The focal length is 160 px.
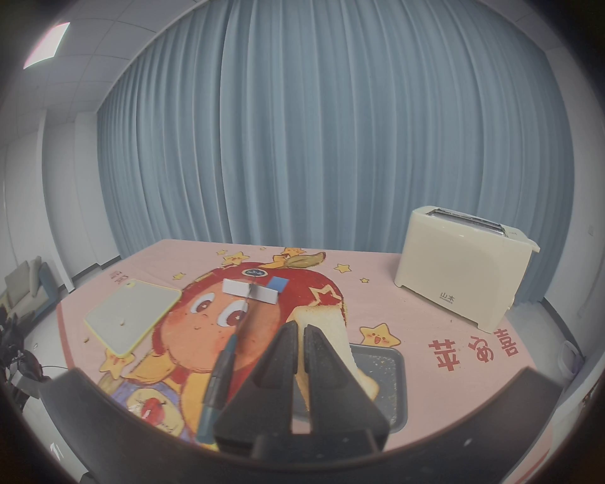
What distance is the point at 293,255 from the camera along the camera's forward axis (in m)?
0.469

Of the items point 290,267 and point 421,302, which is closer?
point 421,302

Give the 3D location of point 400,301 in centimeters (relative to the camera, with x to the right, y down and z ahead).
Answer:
(18.5, 11.2, 27.0)

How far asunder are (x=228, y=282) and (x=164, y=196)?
157.1 centimetres

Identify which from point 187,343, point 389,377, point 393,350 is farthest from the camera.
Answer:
point 187,343

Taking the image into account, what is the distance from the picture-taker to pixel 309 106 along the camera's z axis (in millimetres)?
723

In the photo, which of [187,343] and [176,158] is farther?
[176,158]

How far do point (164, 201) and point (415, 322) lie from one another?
1.889 metres

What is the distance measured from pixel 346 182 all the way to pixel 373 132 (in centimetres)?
30.8

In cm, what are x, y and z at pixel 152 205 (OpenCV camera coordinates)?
(-155.1, -37.8, 130.7)

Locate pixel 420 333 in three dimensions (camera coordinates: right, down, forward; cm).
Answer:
(18.4, 14.3, 19.8)

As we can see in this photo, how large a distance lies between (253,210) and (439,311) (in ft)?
3.411

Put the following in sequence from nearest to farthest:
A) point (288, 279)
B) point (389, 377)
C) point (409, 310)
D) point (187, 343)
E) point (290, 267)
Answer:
point (389, 377)
point (187, 343)
point (409, 310)
point (288, 279)
point (290, 267)

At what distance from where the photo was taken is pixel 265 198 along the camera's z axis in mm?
1005

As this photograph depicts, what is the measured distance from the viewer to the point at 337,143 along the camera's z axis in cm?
76.5

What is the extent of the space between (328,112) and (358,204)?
0.522 meters

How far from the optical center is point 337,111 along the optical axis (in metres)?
0.698

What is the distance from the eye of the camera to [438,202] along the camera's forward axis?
0.754 meters

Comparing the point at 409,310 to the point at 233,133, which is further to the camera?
the point at 233,133

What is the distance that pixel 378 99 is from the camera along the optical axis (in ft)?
2.059

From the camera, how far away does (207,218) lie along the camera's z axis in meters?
1.169

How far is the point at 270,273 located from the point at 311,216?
0.637 m

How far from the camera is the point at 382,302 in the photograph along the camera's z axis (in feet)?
0.902
